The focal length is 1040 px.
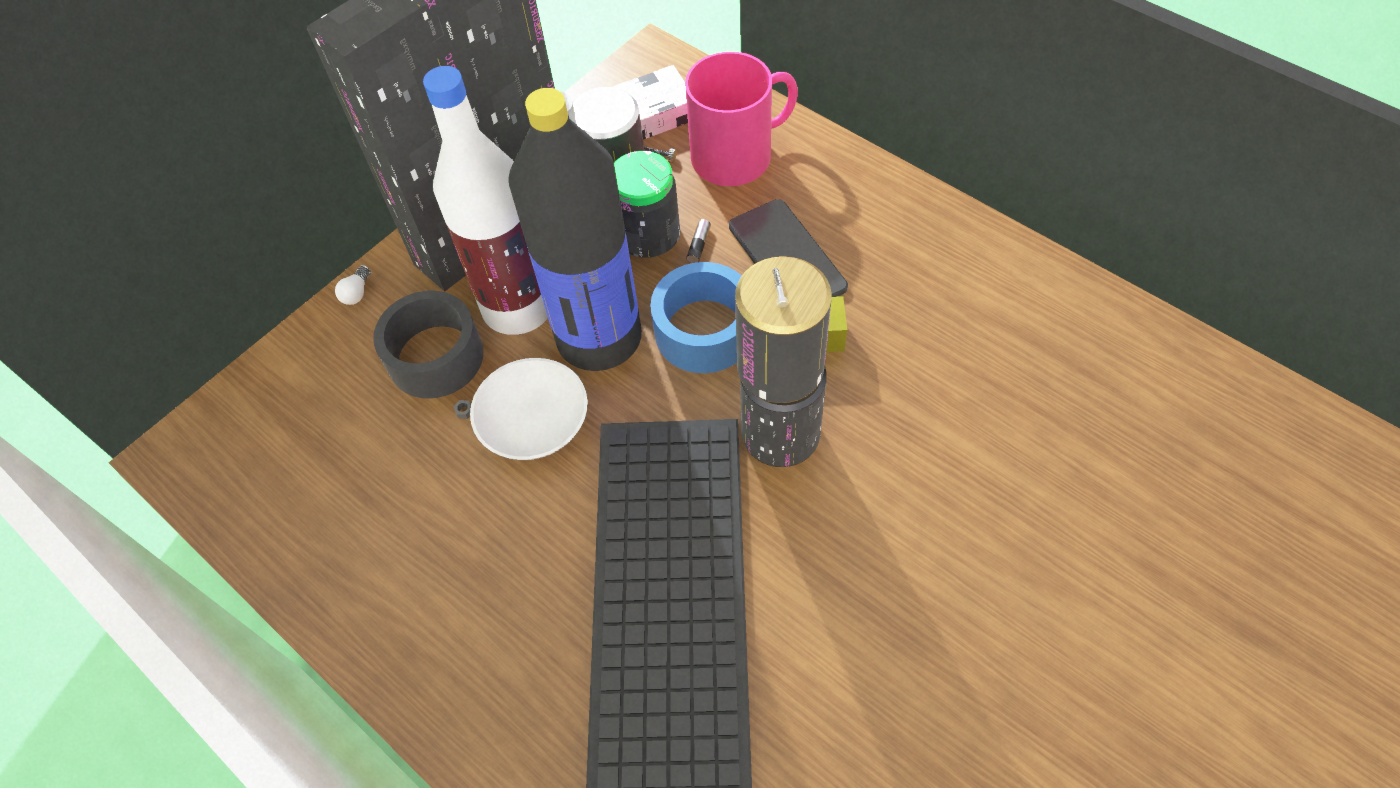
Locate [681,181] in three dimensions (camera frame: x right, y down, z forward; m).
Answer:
(-0.021, -0.236, 1.151)

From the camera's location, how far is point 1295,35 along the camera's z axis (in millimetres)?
2081

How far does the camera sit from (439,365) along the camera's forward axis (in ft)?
3.218

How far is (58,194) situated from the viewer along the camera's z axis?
45.38 inches

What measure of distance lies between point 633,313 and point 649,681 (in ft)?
1.134

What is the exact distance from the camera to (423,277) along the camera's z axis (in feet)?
3.602

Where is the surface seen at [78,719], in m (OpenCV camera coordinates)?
(-0.887, 0.465, 1.479)

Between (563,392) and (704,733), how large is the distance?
1.161 feet

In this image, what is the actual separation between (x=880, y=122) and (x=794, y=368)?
2.361ft

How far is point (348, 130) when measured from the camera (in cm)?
142.8

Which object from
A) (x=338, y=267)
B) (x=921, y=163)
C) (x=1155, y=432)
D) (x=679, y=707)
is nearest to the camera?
(x=679, y=707)

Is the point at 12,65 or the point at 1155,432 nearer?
the point at 1155,432

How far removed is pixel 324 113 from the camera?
1379 mm

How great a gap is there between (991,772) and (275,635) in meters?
1.117

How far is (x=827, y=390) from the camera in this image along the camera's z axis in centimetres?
100.3

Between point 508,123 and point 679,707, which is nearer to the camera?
point 679,707

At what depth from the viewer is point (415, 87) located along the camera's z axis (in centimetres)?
89.3
